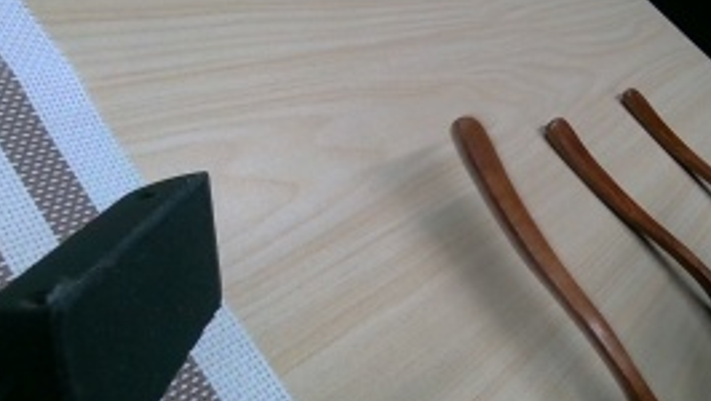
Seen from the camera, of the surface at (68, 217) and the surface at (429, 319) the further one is the surface at (429, 319).
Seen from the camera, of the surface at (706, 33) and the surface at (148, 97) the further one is the surface at (706, 33).
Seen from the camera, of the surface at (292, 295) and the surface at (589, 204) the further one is the surface at (589, 204).
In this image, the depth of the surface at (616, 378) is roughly 181 mm.
